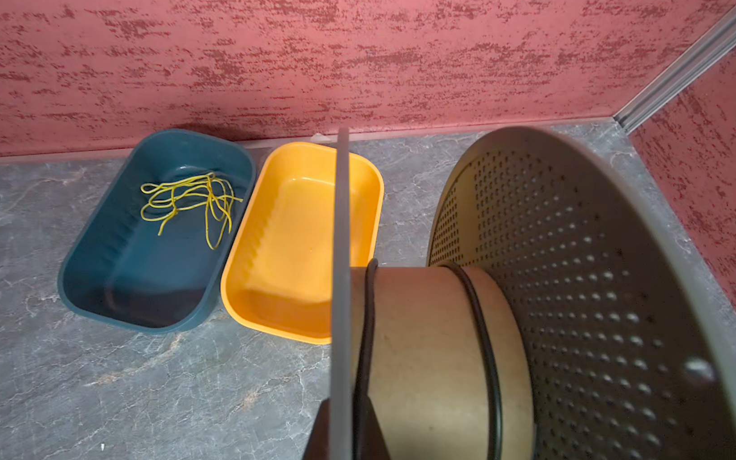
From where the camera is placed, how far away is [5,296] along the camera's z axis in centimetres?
33.9

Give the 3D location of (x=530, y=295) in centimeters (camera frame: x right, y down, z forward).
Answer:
(5.4, 2.1, 10.6)

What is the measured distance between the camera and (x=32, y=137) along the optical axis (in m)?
0.418

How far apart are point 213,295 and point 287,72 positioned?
0.294 meters

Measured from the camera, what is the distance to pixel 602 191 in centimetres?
8.0

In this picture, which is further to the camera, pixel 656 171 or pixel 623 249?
pixel 656 171

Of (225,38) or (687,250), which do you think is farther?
(687,250)

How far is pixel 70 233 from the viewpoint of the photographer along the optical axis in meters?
0.383

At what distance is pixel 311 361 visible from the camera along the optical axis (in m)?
0.371

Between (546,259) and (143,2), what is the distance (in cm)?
43.3

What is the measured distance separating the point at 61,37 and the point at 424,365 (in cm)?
49.0

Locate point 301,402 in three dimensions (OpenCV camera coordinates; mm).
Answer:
(-80, 192, 349)

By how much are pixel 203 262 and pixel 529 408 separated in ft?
1.311

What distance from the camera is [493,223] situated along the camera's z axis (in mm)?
131

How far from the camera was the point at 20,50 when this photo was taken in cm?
32.2

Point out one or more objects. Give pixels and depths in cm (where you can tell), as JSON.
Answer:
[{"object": "black cable", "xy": [489, 370]}, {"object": "bare yellow tray", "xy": [289, 253], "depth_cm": 42.0}, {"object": "grey spool", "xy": [571, 301], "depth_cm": 9.0}, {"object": "cardboard core", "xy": [425, 370], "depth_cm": 9.9}, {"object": "blue tray", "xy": [76, 258], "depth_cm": 31.7}]

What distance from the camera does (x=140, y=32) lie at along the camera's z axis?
1.101 feet

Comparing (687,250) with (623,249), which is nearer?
(623,249)
